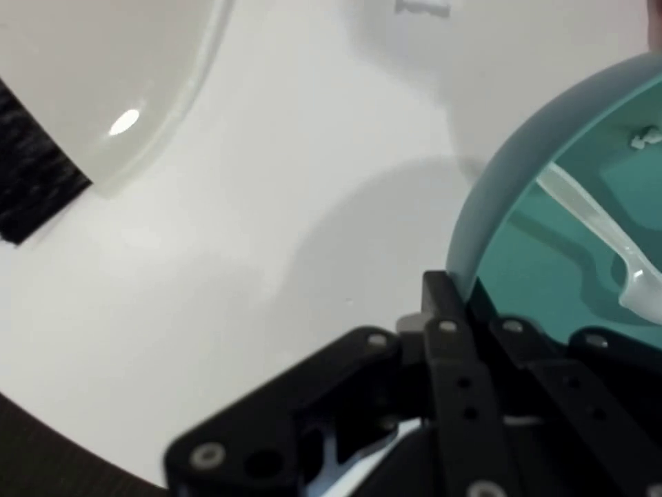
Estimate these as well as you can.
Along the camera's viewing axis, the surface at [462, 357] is 0.109 m out.
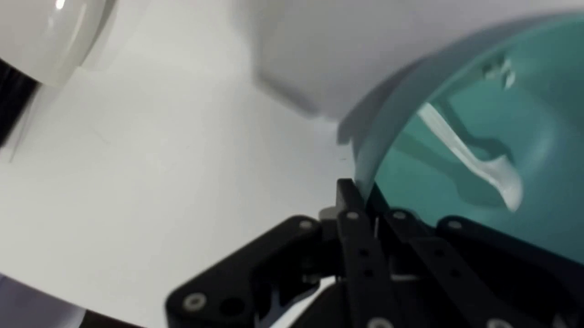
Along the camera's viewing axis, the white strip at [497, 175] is 0.210 m out.
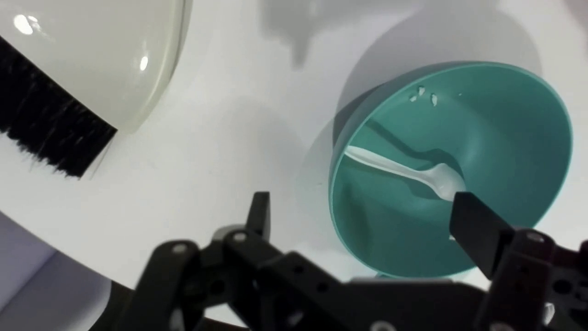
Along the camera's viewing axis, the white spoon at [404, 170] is 0.278 m out.
